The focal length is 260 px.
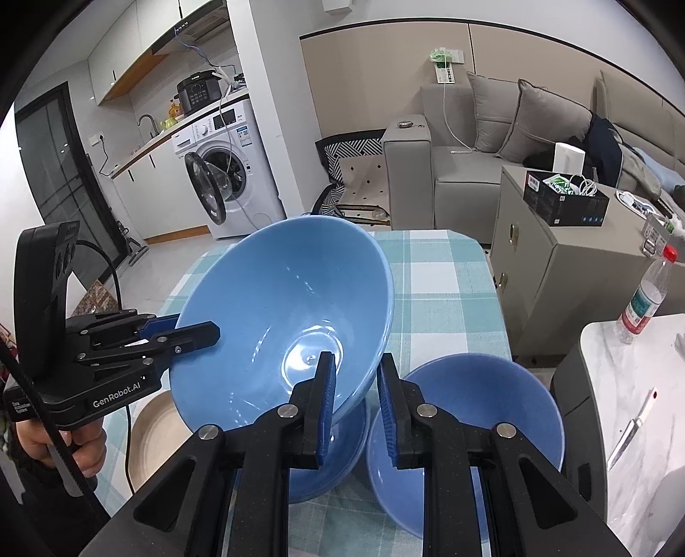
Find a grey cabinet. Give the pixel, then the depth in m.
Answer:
(556, 258), 0.385 m

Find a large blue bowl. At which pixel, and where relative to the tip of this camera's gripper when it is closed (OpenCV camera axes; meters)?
[282, 317], offset (-0.063, -0.019, 0.089)

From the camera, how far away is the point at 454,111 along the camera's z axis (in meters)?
1.132

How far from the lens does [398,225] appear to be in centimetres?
112.4

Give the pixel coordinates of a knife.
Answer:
[633,428]

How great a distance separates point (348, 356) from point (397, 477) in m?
0.123

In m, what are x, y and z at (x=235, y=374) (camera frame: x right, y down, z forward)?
(-0.093, 0.060, 0.183)

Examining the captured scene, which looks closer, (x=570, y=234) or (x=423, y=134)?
(x=570, y=234)

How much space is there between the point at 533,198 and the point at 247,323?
0.570 metres

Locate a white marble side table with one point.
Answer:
[642, 385]

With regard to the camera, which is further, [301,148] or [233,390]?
[301,148]

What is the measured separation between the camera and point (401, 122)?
37.90 inches

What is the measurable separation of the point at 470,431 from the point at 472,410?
19.4cm

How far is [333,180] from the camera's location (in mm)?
1764

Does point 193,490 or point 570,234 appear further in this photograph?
point 570,234

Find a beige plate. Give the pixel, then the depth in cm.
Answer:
[158, 433], 26.4 cm

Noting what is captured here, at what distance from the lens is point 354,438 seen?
18.6 centimetres

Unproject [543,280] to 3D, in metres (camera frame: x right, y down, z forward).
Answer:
(0.388, -0.033, 0.440)

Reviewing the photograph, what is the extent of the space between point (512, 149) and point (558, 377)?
3.522 feet

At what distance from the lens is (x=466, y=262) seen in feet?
1.427

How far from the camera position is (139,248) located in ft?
6.343

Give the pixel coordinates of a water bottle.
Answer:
[646, 295]

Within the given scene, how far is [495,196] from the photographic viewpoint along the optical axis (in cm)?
87.8
